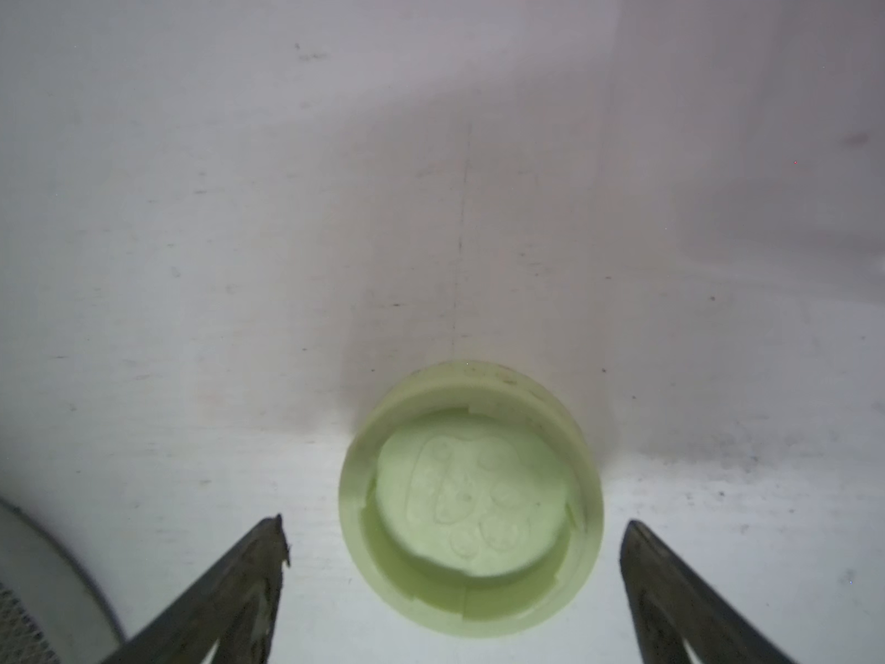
(1) Would the hand remain short of the pale green lid at (472, 500) following a 0.01 metres forward move along its axis? Reply YES or NO.
Solution: YES.
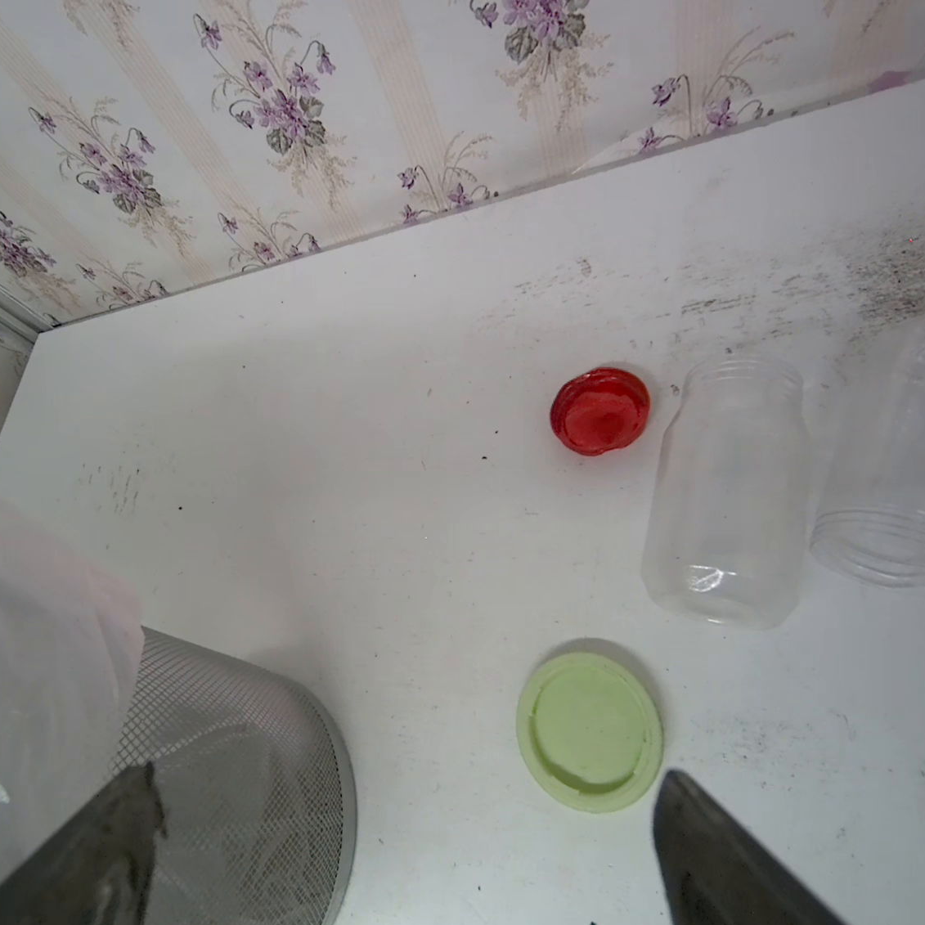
(2) Would the hand remain short of the pink-lined bin at (221, 765) following a 0.21 metres forward move along its axis? Reply YES or NO.
Solution: NO.
